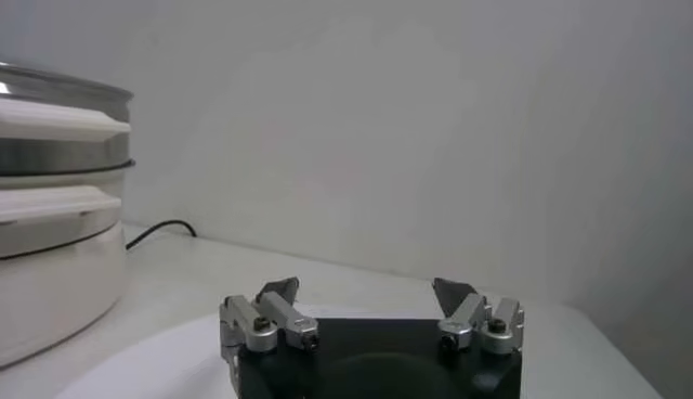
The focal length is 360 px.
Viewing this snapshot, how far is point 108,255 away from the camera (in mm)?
332

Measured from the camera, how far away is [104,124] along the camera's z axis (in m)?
0.257

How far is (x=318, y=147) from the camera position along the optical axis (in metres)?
0.550

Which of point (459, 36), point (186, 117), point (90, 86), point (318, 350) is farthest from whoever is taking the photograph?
point (186, 117)

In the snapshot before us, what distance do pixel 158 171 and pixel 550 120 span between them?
2.076 ft

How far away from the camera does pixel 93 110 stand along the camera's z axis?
0.941ft

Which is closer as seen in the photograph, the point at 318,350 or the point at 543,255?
the point at 318,350

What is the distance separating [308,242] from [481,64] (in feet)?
1.200

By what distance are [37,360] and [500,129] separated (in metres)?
0.545

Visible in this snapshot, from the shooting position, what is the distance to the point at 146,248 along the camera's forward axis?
547 mm

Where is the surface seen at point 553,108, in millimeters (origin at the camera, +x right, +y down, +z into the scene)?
(266, -120, 461)

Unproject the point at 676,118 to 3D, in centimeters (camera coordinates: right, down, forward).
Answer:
(40.0, -10.1, 43.2)

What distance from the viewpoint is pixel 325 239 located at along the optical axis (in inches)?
22.49

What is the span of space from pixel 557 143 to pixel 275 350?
46.6 cm

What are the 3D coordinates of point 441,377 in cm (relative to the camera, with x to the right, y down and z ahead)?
(3.2, 6.3, 12.6)

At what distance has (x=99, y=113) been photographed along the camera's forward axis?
0.273m

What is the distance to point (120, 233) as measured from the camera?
36.2 cm

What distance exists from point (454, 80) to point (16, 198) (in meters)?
0.470

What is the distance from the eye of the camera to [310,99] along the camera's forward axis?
54.3 centimetres

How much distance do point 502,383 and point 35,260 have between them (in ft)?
1.057

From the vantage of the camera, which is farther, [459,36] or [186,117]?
[186,117]

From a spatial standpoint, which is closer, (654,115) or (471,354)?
(471,354)

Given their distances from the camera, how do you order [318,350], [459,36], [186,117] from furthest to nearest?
1. [186,117]
2. [459,36]
3. [318,350]
